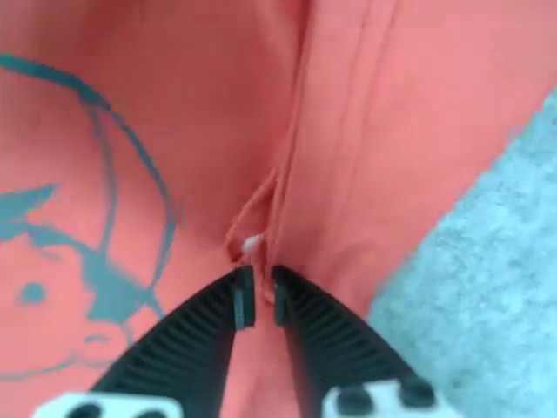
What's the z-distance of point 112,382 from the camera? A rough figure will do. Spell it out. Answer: eight centimetres
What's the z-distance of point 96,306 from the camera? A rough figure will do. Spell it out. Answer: fifteen centimetres
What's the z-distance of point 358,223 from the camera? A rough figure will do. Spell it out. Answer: fourteen centimetres
